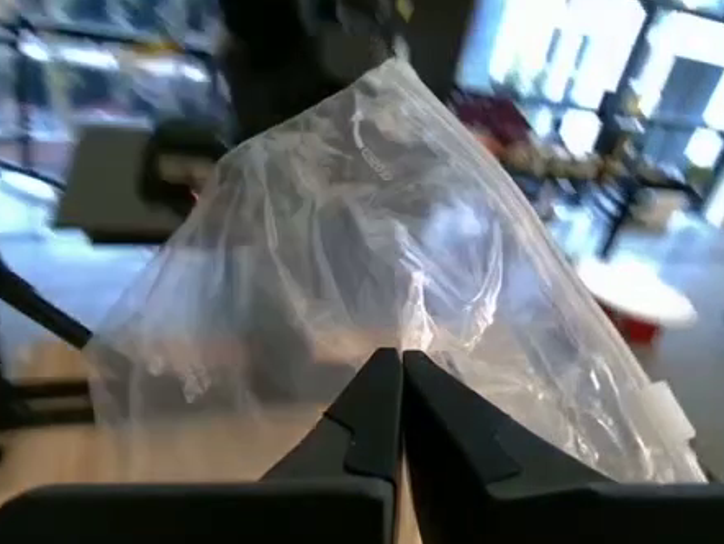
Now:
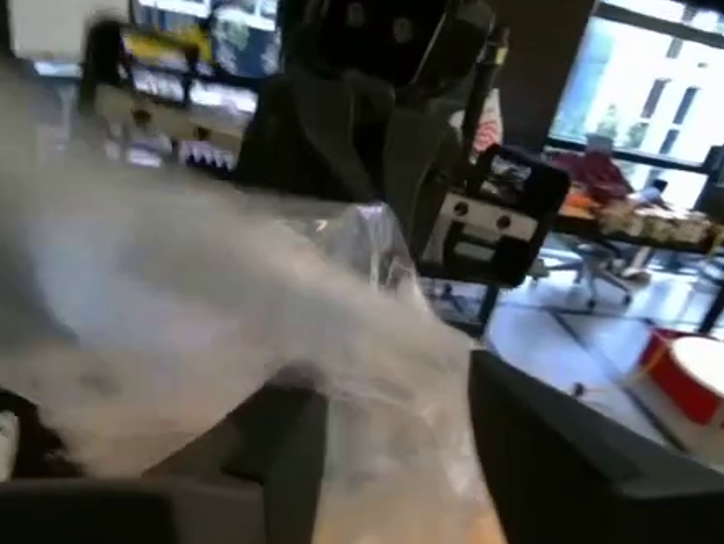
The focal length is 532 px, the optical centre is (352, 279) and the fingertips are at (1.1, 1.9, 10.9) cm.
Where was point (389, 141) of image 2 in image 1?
[325, 61]
